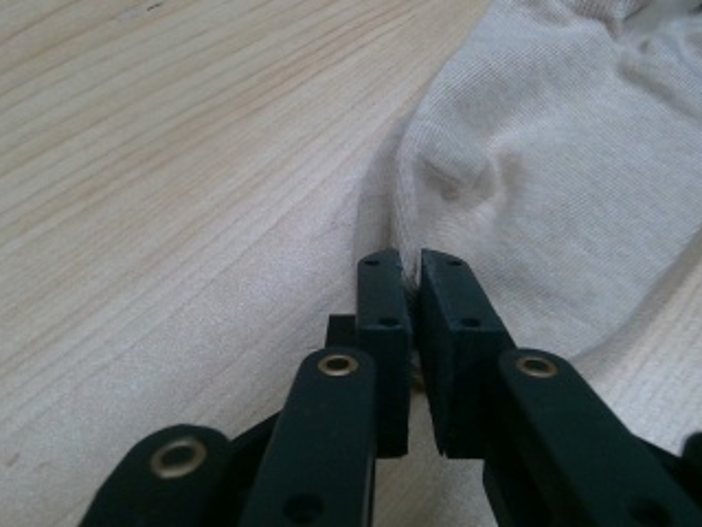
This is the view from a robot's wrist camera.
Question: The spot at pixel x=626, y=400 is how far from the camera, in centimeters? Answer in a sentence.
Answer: From the lens, the spot at pixel x=626, y=400 is about 11 cm away.

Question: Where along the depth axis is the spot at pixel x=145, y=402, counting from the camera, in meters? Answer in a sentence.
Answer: The spot at pixel x=145, y=402 sits 0.11 m from the camera.

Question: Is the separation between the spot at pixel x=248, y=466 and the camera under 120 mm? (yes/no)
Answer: Yes

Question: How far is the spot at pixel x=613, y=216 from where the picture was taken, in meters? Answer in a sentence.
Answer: In this image, the depth of the spot at pixel x=613, y=216 is roughly 0.12 m.

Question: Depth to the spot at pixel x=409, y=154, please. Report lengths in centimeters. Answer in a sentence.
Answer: Measured from the camera, the spot at pixel x=409, y=154 is 12 cm away.

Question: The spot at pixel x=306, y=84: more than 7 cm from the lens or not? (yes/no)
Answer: Yes

